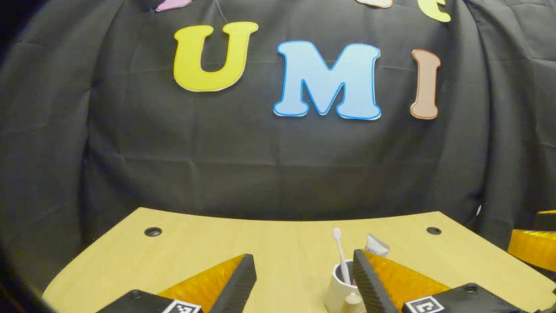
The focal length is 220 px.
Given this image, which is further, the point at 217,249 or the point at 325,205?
the point at 325,205

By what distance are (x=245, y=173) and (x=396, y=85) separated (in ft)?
2.18

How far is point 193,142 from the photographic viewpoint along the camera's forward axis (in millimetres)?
723

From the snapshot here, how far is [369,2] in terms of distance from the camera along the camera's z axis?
2.051 feet

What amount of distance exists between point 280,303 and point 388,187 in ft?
2.05

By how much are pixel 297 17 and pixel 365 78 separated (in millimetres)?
372

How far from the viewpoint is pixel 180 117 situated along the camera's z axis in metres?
0.71

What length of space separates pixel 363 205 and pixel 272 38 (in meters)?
0.78

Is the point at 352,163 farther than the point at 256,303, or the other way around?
the point at 352,163

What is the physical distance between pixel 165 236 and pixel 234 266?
49.9 centimetres

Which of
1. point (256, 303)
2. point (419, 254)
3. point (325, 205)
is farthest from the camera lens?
point (325, 205)

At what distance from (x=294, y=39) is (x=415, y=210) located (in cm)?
90.3

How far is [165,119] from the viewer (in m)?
0.71

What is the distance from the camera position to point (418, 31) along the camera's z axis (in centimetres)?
62.2

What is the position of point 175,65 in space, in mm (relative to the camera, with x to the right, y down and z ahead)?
(-391, -382, 682)

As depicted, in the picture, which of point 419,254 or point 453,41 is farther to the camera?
point 453,41

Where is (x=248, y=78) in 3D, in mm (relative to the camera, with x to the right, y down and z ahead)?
(-106, -304, 693)

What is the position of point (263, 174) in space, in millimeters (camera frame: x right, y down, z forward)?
(-51, 68, 735)

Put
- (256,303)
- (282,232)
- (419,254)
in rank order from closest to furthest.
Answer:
1. (256,303)
2. (419,254)
3. (282,232)

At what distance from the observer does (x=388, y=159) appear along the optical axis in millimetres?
722

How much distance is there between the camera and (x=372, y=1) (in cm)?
62.2

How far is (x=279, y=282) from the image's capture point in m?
0.36

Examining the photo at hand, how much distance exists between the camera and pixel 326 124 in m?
0.71
